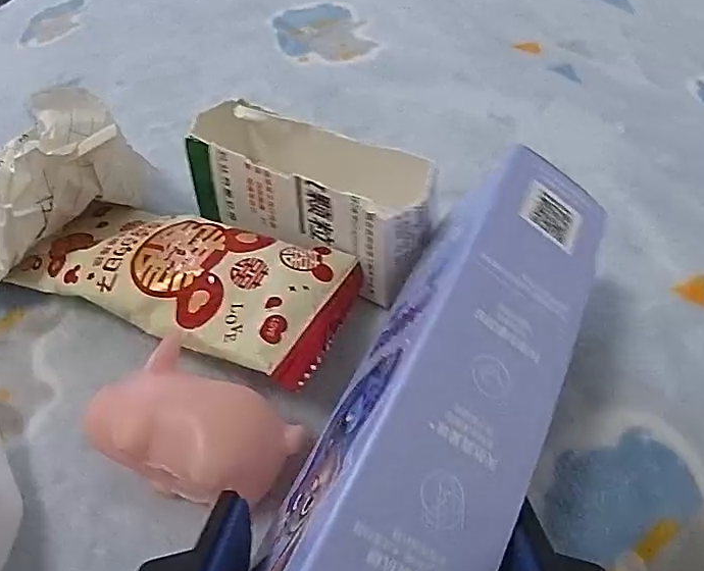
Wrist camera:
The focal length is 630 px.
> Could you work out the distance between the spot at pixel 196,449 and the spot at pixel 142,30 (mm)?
309 mm
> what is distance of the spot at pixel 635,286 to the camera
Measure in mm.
189 mm
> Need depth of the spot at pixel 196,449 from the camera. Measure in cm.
12.8 cm
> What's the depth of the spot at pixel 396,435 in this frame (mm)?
98 mm
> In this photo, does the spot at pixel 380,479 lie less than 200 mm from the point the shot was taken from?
yep
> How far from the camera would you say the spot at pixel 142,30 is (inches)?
13.7 in
